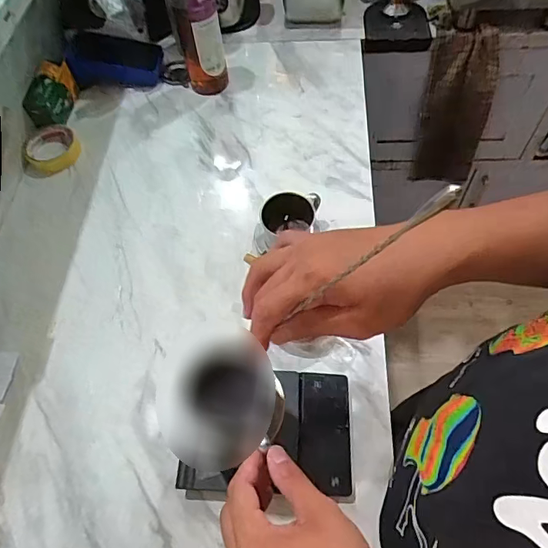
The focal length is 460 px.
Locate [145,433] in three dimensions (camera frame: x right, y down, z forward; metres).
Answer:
(-0.150, 0.186, 0.531)

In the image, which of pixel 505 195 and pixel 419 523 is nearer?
pixel 419 523

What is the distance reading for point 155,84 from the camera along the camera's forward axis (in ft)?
2.791

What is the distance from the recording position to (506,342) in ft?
1.063

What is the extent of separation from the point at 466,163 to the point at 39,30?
0.951 m

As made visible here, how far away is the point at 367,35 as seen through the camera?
87.4 cm

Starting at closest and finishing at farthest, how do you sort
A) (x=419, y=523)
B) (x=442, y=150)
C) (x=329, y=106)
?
(x=419, y=523) < (x=329, y=106) < (x=442, y=150)

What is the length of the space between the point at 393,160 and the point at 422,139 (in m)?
0.096

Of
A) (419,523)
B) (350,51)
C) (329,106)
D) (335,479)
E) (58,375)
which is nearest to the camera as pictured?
(419,523)

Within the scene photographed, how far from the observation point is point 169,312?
60.5cm

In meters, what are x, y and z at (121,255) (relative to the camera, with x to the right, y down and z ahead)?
(-0.221, -0.027, 0.661)

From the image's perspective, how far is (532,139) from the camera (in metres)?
1.070

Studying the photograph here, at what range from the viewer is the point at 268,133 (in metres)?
0.776

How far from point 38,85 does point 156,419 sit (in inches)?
23.92

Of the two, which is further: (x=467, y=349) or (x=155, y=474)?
(x=467, y=349)

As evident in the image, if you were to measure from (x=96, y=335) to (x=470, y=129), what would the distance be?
0.908 metres

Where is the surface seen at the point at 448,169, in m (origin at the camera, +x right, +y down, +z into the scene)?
(0.436, -0.261, 1.143)

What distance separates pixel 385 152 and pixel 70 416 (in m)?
0.910

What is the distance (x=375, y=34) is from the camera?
2.866 feet

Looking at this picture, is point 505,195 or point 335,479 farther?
point 505,195

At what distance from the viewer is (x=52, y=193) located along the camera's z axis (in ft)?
2.365

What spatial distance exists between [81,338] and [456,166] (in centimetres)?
95.4

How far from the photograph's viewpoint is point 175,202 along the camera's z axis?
2.301ft
